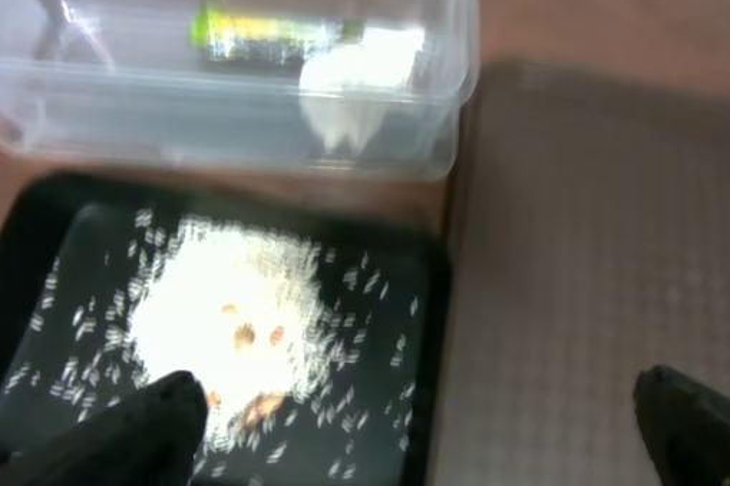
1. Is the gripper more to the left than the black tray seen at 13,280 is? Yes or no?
no
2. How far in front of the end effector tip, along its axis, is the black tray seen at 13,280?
16.9 cm
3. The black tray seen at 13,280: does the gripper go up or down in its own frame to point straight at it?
down
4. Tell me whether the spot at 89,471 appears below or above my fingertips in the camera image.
below
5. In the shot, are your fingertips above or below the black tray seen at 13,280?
below
